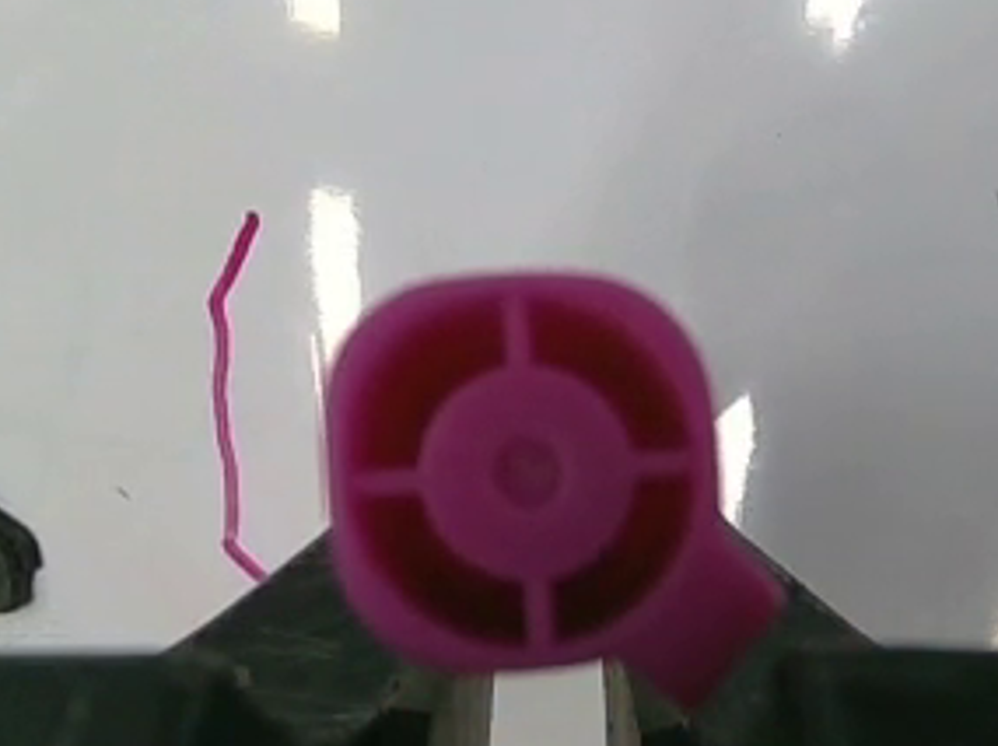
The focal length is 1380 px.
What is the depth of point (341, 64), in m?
0.206
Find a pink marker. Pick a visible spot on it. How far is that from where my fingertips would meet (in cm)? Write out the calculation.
Where the fingertips would meet: at (550, 438), depth ≈ 14.9 cm
Pink marker: at (527, 520), depth ≈ 6.2 cm
Forward = object depth - fingertip depth = 6.2 - 14.9 = -8.7 cm
Right of the fingertips ≈ 0.1 cm
Down from the fingertips ≈ -0.7 cm
Distance = √(forward² + right² + down²) = √((-8.7)² + 0.1² + (-0.7)²) = 8.7 cm
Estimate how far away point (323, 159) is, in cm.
20.9
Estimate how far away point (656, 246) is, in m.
0.192
